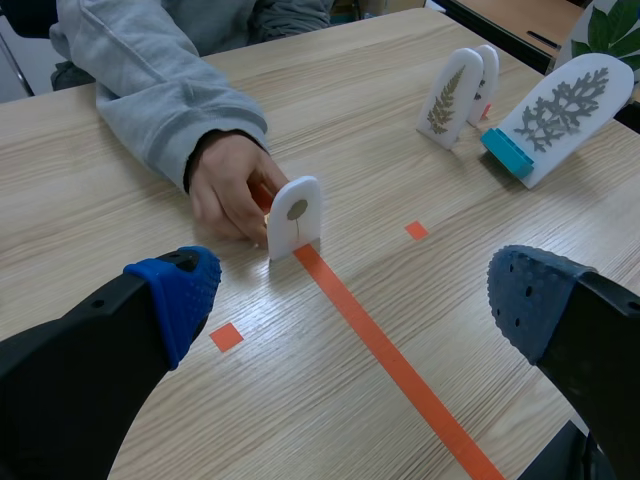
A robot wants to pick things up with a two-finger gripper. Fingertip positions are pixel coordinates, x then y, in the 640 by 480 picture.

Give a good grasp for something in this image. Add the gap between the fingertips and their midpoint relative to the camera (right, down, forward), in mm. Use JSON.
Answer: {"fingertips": [[252, 225], [331, 197]], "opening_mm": 76, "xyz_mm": [-26, -32, 335]}

